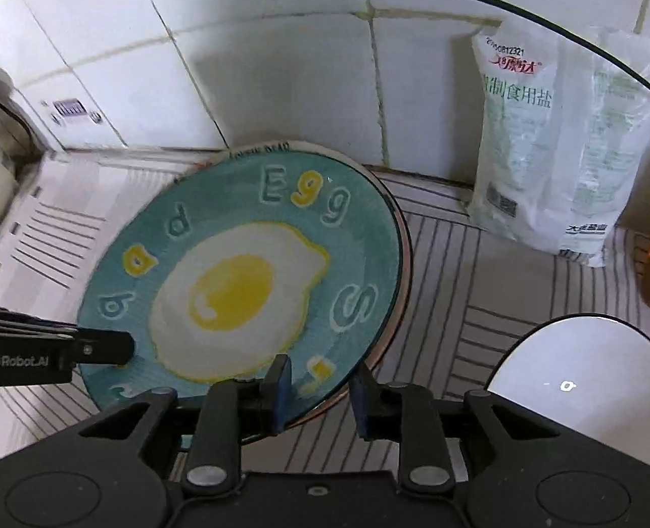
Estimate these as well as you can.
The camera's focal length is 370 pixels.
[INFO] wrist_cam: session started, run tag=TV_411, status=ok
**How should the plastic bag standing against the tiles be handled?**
Grip it gently so the thin plastic doesn't tear and spill what's inside.

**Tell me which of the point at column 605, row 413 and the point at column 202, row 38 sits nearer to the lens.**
point at column 605, row 413

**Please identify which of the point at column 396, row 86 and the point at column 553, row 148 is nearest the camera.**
point at column 553, row 148

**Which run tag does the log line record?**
TV_411

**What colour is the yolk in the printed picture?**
The yolk is yellow.

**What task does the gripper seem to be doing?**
Gripping a round plate-like item

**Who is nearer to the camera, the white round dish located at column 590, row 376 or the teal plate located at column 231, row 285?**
white round dish

